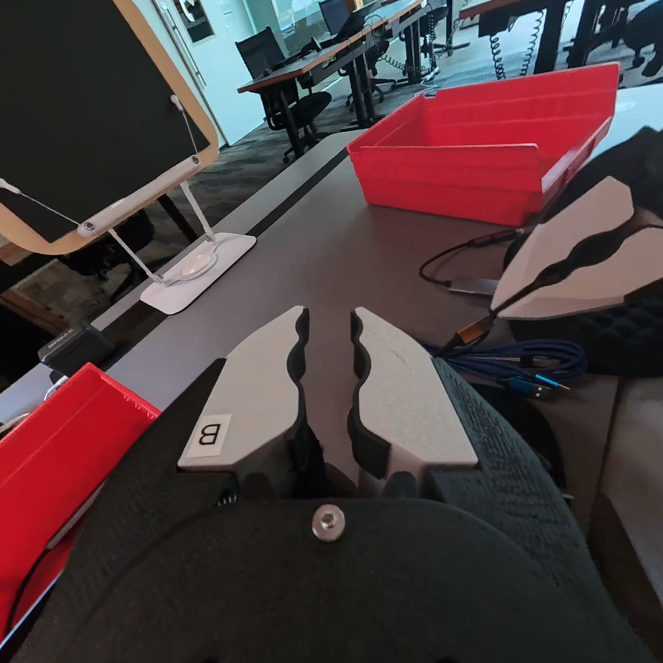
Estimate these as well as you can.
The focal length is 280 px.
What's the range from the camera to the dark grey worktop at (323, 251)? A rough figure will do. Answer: around 47 centimeters
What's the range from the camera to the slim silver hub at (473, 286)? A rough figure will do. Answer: around 28 centimeters
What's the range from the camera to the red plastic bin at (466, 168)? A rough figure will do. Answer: around 34 centimeters
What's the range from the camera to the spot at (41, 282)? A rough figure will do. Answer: around 312 centimeters
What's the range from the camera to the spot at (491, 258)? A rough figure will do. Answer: around 34 centimeters
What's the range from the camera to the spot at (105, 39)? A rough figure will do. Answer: around 38 centimeters
